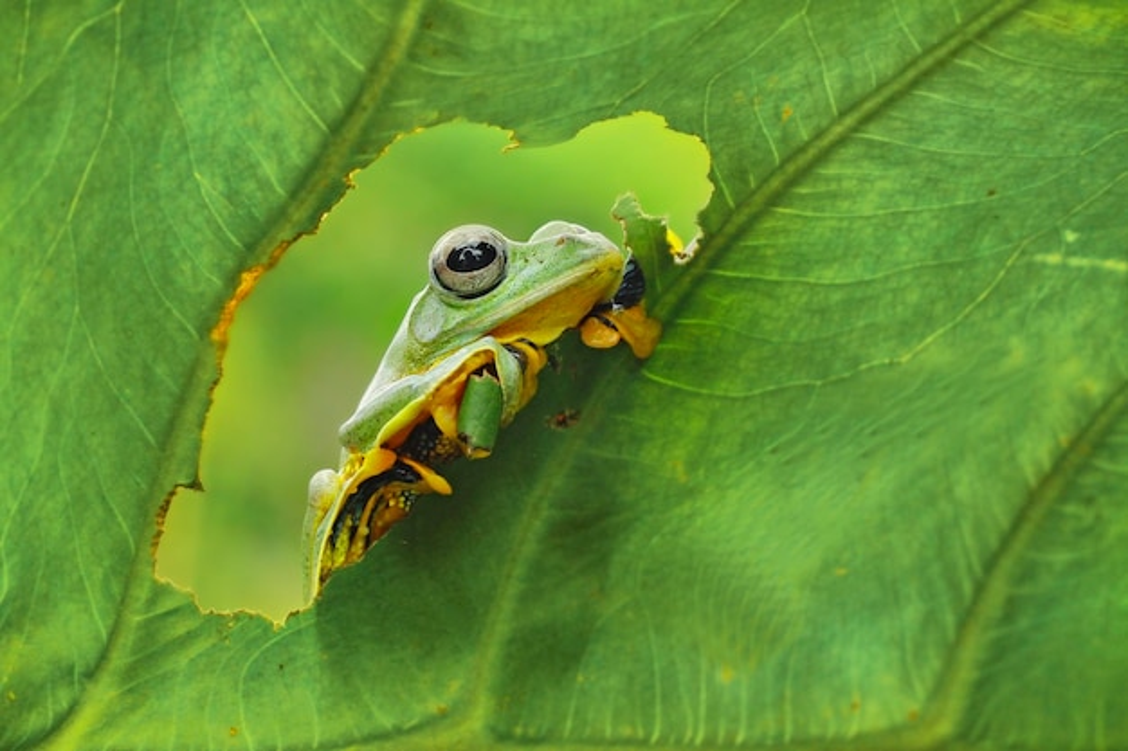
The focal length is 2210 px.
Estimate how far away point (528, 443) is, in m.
0.20
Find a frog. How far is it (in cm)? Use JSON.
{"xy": [467, 370], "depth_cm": 21.2}
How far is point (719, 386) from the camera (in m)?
0.19
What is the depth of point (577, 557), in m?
0.19
